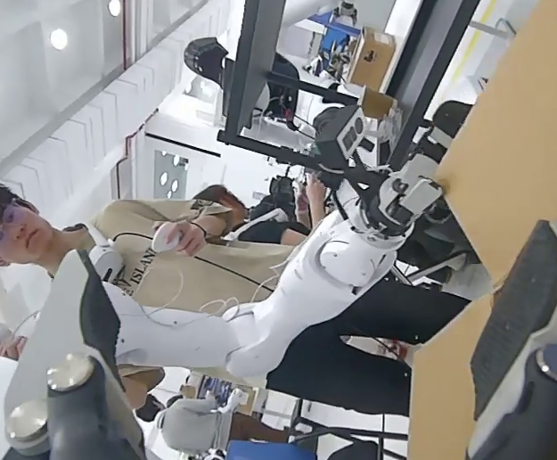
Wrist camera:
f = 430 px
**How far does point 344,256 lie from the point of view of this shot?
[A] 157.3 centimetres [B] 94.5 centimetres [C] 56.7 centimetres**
[C]

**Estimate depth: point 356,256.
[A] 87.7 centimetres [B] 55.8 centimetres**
[B]

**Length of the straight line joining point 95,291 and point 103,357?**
1.6 centimetres

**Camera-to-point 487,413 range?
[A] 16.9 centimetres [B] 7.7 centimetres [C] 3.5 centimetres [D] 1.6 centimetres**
[B]

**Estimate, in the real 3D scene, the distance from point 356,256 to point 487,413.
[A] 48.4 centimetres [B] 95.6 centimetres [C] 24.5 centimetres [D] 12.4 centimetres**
[A]

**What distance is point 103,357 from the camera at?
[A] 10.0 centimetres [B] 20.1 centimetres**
[A]

